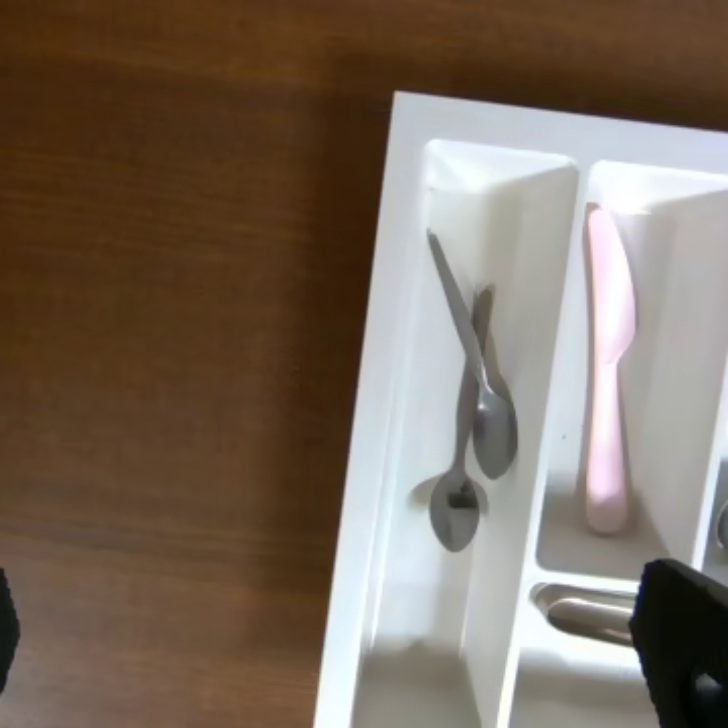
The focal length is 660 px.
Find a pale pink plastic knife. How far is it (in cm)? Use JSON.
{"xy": [613, 280], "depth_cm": 35.0}
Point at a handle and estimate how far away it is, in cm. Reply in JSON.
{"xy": [603, 494], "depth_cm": 35.7}
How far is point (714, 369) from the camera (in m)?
0.317
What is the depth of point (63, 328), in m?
0.365
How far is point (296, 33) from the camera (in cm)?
35.1
